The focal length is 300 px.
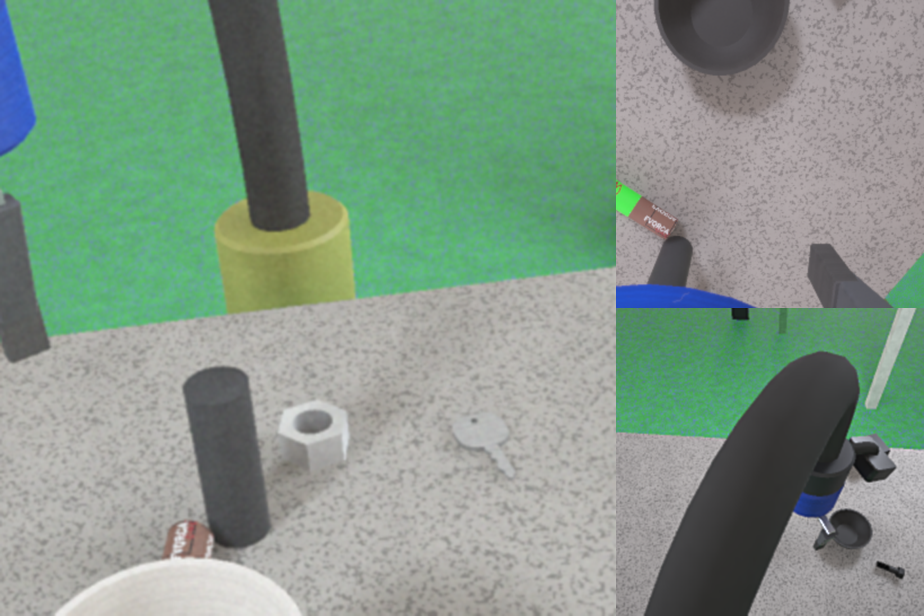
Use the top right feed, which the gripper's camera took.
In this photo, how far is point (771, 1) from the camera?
219 mm

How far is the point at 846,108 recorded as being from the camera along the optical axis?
0.258m

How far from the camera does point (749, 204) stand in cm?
26.4

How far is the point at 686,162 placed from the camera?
249 mm

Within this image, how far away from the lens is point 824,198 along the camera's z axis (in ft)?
0.892

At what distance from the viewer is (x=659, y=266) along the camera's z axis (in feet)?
0.700

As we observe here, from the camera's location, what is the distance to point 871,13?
24.6 cm

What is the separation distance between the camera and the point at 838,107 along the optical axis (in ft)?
0.844
